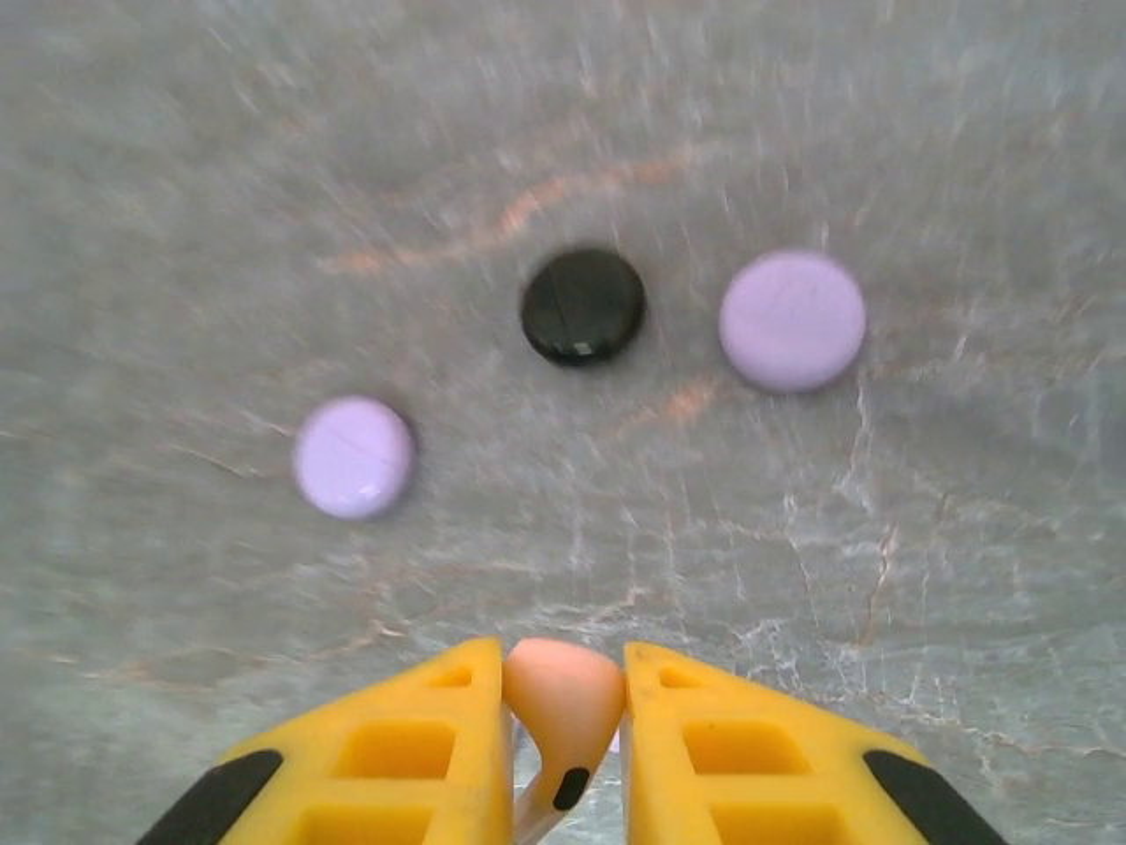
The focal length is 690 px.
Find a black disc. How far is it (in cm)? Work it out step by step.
Location: (584, 300)
Edges: (523, 306), (644, 306)
Size in the image = 644 − 523 = 121 px
Actual size ≈ 4.7 cm
Depth = focal length × actual size / size in the image = 690 × 4.7 / 121 = 26.8 cm
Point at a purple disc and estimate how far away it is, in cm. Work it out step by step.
Location: (792, 312)
Edges: (720, 323), (864, 323)
Size in the image = 864 − 720 = 144 px
Actual size ≈ 4.8 cm
Depth = focal length × actual size / size in the image = 690 × 4.8 / 144 = 23.0 cm
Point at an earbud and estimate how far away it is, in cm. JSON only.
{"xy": [565, 690], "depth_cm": 8.3}
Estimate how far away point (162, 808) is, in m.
0.285
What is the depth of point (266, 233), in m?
0.337
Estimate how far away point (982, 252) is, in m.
0.241
